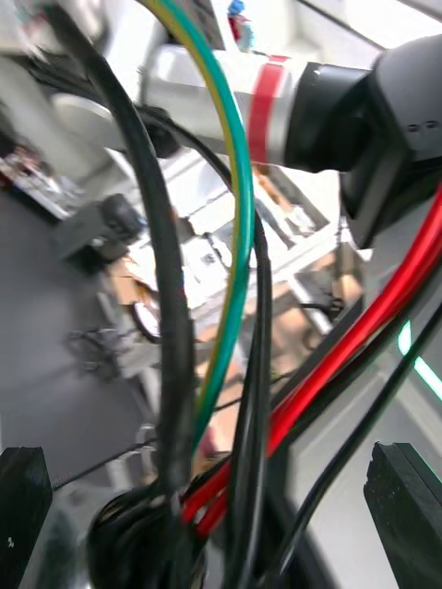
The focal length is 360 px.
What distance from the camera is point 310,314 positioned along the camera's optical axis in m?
2.837

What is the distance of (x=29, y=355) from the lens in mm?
1922

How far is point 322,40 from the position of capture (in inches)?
131.46

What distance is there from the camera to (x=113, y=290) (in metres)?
3.385

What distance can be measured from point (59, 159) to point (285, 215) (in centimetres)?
196.3

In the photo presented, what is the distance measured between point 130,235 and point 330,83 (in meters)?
2.853

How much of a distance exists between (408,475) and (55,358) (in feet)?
7.665

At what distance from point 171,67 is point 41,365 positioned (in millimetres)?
2014

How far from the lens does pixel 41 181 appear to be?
260.1 cm

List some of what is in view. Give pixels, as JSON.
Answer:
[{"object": "harness wires", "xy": [233, 277]}]

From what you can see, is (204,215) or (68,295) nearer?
(68,295)

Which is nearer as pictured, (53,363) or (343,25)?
(53,363)

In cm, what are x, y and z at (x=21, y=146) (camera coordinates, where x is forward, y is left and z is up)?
(234.3, 131.1, 97.6)

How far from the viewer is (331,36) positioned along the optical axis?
323.7cm

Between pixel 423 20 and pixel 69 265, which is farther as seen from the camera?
pixel 69 265

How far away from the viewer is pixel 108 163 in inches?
125.50

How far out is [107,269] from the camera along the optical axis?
350.7 cm

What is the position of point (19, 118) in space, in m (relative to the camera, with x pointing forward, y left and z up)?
(2.491, 1.409, 1.234)
